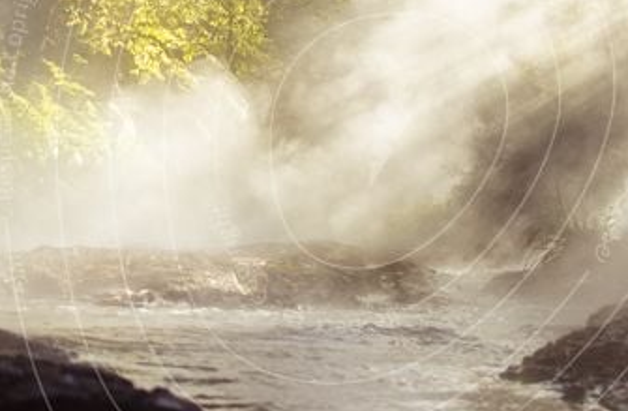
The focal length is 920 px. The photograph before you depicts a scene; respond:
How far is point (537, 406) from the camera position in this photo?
22.6ft

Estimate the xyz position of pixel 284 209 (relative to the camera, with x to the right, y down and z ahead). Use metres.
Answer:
(-0.56, 0.07, 17.92)

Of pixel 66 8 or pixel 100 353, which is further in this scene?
pixel 66 8

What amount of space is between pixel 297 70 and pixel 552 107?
4970mm

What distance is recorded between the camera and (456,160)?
59.5 feet

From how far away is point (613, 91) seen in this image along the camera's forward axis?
52.7 ft

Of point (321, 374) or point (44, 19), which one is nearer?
point (321, 374)

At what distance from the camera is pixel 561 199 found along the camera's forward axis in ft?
54.0

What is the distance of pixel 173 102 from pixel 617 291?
24.0ft

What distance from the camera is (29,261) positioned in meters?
10.2

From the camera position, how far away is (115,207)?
13420mm

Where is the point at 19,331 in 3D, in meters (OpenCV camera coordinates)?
(-2.13, 0.91, 6.92)

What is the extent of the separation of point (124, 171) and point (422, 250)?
5755 mm

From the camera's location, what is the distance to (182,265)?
12.7 metres

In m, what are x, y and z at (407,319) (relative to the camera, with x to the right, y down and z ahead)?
(1.06, 1.27, 10.21)

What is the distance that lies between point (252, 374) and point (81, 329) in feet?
4.56

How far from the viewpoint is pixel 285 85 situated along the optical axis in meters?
18.3

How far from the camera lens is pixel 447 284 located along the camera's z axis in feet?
48.2

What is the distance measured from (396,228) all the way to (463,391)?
355 inches

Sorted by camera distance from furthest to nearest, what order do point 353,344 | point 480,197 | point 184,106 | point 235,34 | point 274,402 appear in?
point 480,197, point 184,106, point 235,34, point 353,344, point 274,402

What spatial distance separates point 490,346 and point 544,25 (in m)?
7.52

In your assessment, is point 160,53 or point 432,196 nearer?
point 160,53

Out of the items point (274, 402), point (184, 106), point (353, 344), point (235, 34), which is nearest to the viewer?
point (274, 402)
